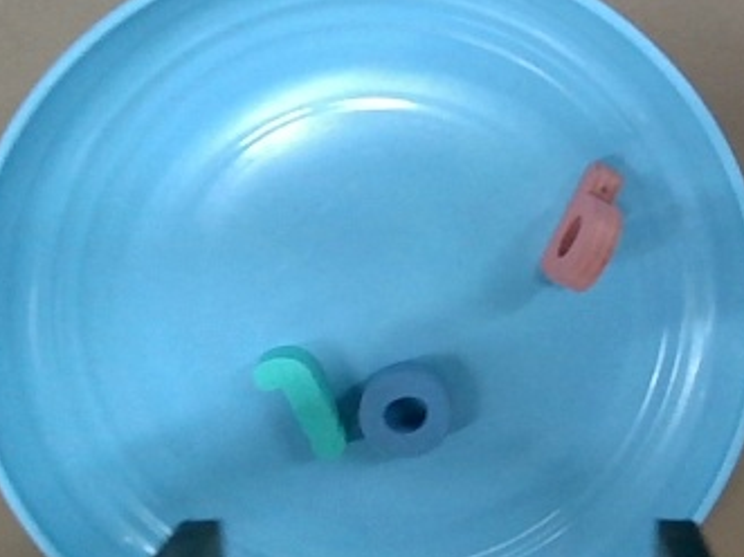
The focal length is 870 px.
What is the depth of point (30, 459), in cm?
21.1
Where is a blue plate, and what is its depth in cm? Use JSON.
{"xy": [320, 144], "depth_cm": 22.3}
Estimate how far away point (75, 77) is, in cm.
19.7
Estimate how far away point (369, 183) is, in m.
0.226
